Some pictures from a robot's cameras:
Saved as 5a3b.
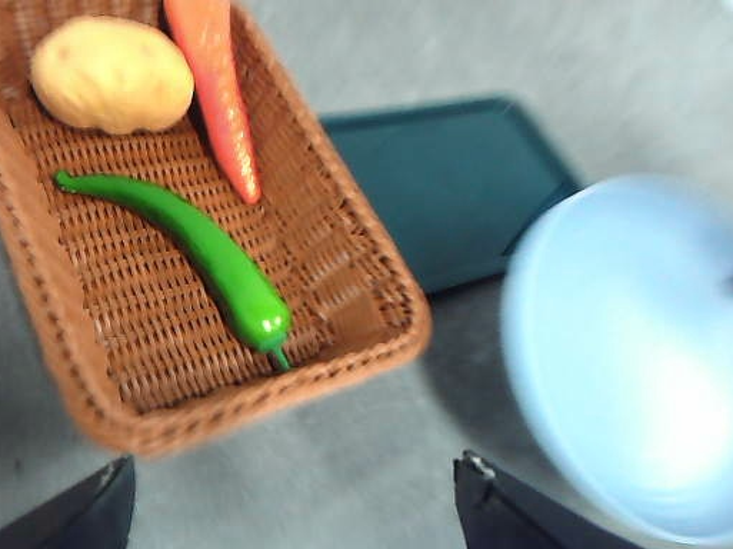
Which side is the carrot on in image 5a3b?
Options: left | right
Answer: left
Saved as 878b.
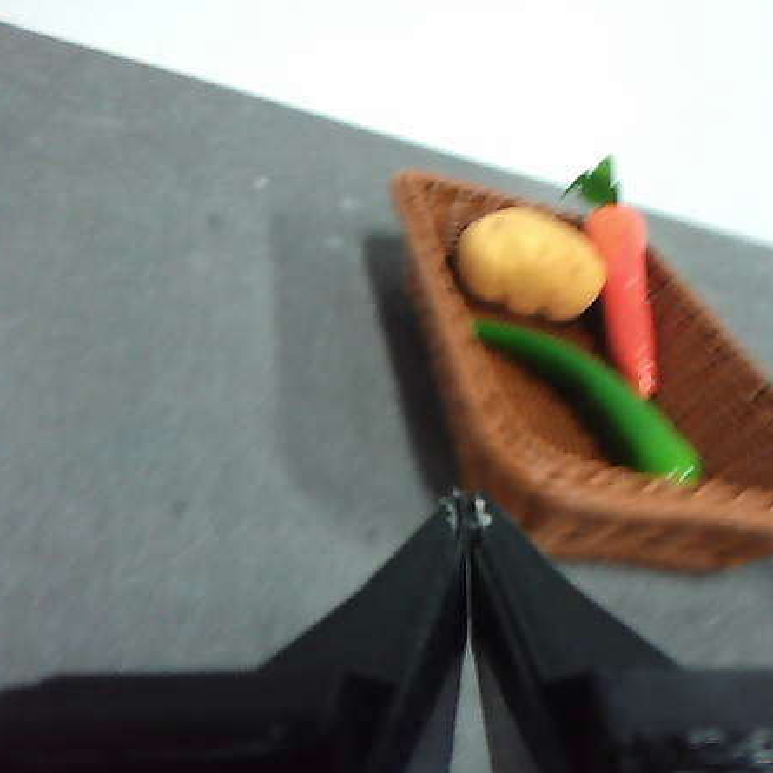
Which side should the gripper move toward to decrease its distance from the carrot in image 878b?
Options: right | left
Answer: right
